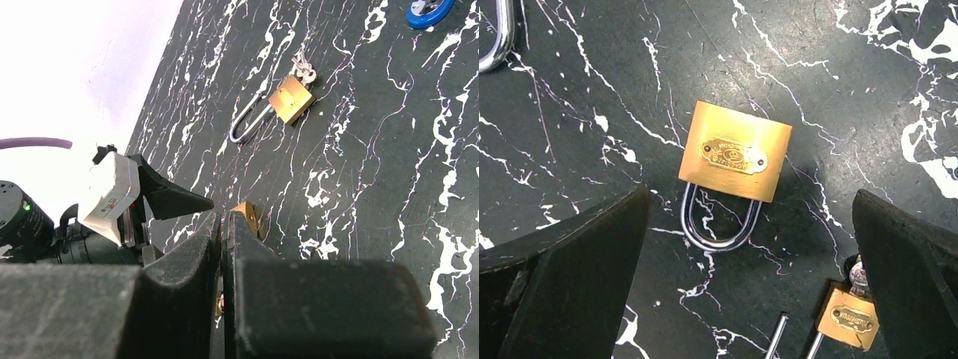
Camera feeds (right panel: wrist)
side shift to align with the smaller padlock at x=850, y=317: 2.1 inches right
